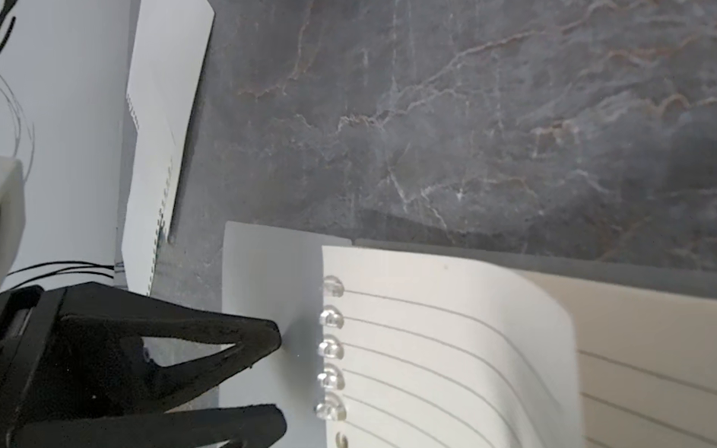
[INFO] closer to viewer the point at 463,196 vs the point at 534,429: The point at 534,429.
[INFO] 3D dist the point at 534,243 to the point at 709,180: 4 cm.
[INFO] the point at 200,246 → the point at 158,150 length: 15 cm.
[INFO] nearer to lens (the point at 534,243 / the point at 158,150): The point at 534,243.
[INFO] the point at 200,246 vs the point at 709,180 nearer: The point at 709,180.
